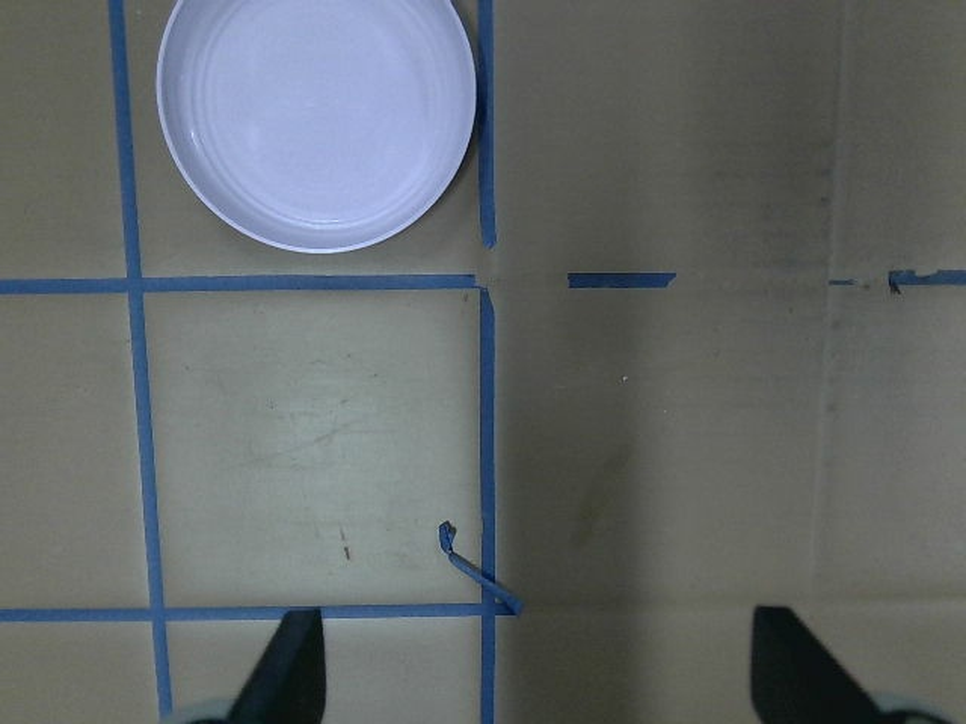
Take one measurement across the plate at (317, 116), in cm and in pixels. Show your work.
True size ≈ 19.6 cm
Opposite edges: (162, 126), (471, 126)
Size in pixels = 471 - 162 = 309 px
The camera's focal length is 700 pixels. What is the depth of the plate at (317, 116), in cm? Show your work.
Depth = focal length * true size / size in pixels = 700 * 19.6 / 309 = 44.4 cm
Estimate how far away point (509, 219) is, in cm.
47.5
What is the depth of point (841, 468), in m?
0.503
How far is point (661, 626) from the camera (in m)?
0.518
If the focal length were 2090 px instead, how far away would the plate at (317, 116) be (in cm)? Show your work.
Depth = focal length * true size / size in pixels = 2090 * 19.6 / 309 = 132.6 cm
